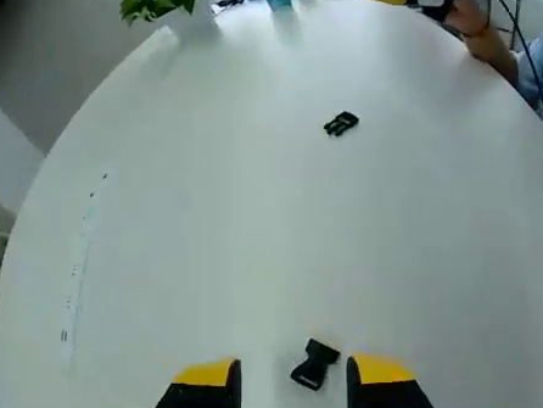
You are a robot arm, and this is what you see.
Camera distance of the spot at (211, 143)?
Approximately 28.7 cm
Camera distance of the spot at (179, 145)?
Approximately 30.7 cm
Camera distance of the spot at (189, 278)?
Approximately 19.8 cm
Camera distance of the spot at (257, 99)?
Approximately 31.2 cm
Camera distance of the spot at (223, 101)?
Approximately 33.5 cm
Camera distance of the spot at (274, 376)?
Approximately 13.9 cm
